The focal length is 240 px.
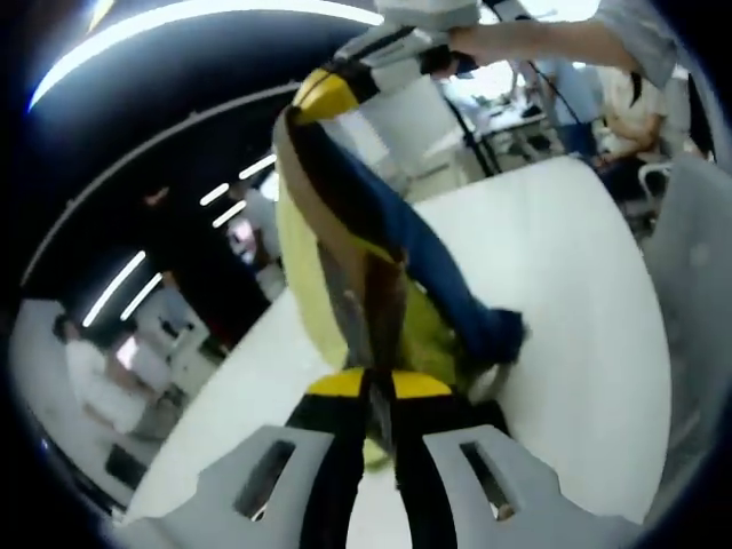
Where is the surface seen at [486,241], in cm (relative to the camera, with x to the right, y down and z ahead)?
(22.4, -5.6, 45.7)

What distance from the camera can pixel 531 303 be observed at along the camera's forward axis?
11.01 inches

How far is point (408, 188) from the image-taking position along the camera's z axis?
3.465 m

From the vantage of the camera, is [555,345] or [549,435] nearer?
[549,435]

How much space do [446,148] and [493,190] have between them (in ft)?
5.613

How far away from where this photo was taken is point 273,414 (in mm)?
388

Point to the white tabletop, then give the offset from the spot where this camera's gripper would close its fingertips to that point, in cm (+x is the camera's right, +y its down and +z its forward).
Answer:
(572,286), offset (26.5, -2.8, 12.4)

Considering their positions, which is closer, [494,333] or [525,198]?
[494,333]

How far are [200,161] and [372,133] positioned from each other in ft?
10.104

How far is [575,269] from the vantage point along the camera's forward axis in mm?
262

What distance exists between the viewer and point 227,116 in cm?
231.6

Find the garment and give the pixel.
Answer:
(366,275)

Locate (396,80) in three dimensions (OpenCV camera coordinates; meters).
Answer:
(0.015, -0.136, 0.137)

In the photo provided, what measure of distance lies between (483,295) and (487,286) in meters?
0.019

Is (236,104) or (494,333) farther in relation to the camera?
(236,104)

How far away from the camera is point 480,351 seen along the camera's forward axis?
9.22 inches

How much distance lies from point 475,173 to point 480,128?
1.572 metres

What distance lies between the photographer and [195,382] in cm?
153.7

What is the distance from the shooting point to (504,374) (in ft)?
0.749
